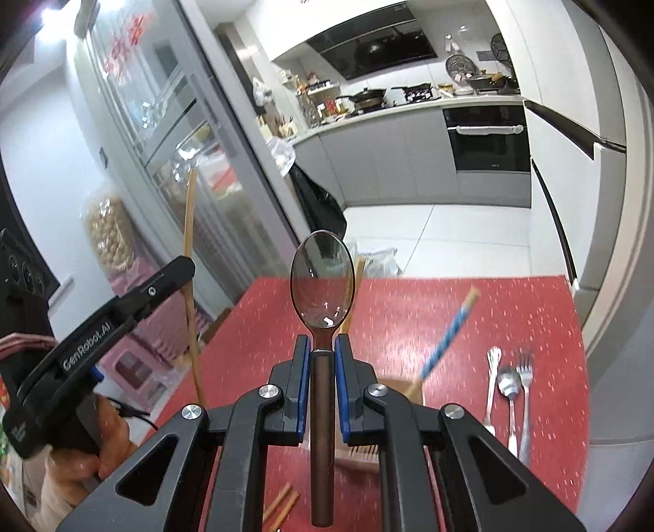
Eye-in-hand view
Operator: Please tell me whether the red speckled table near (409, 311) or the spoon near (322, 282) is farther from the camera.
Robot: The red speckled table
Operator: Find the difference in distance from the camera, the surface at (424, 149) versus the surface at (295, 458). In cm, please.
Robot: 118.9cm
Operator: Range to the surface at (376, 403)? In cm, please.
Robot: 7.2cm
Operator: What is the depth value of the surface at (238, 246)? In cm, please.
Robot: 80.4cm
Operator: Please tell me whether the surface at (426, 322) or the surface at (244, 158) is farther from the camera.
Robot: The surface at (244, 158)
